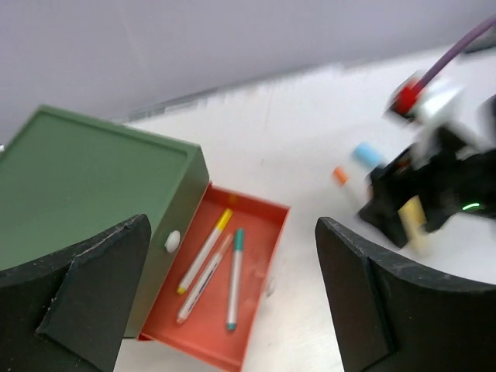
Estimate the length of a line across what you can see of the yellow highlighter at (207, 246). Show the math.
True span ≈ 12.6 cm
Edge pixels: (179, 294), (230, 209)
Span in the image = √((230 − 179)² + (294 − 209)²) = 99 px
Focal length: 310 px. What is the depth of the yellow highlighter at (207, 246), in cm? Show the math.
Distance from the camera = focal length × true span / span in the image = 310 × 12.6 / 99 = 39.5 cm
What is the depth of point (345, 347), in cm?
10.7
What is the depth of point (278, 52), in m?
0.609
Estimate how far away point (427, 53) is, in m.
0.671
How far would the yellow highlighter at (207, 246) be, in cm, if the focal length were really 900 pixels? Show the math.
Distance from the camera = focal length × true span / span in the image = 900 × 12.6 / 99 = 114.5 cm
